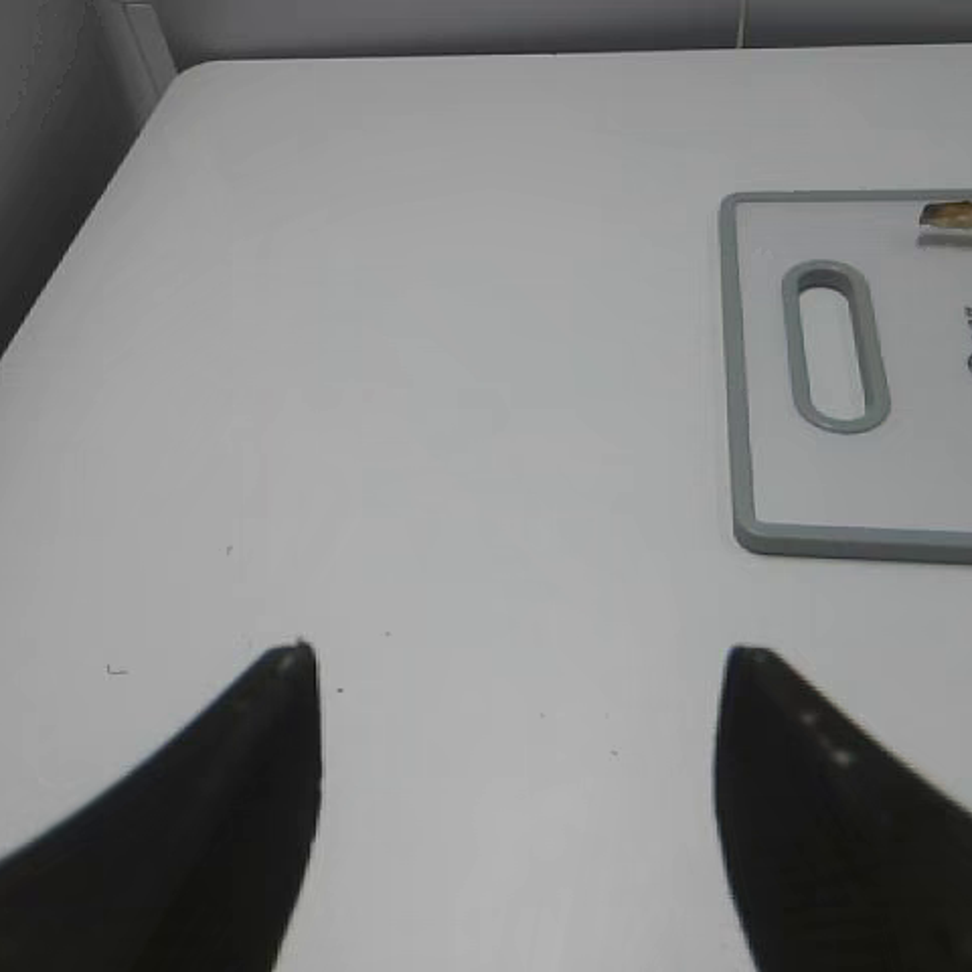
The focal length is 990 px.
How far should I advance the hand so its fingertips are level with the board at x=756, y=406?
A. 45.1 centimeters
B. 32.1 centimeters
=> B
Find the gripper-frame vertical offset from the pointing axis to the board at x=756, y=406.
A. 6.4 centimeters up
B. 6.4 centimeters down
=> B
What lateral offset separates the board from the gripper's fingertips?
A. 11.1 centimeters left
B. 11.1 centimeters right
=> B
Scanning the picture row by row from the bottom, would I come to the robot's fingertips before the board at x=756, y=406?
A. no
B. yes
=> B
